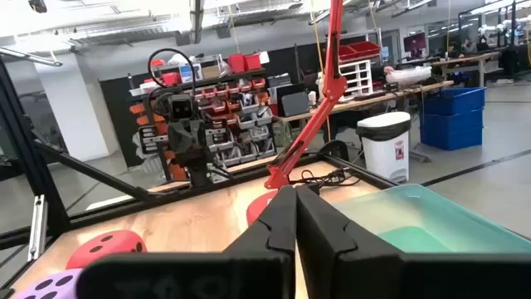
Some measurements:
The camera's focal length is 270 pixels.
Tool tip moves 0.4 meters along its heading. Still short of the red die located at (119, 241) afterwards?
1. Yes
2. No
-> 2
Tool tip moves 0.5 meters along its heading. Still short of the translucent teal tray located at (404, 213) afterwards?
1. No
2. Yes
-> 1
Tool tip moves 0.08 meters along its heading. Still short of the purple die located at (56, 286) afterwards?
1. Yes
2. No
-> 1
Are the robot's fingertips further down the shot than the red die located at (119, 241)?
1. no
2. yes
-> 1
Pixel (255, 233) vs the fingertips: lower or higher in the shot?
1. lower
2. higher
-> 1
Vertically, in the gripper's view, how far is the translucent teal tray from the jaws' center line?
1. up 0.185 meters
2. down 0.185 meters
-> 2
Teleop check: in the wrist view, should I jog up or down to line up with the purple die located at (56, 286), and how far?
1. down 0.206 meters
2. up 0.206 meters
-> 1
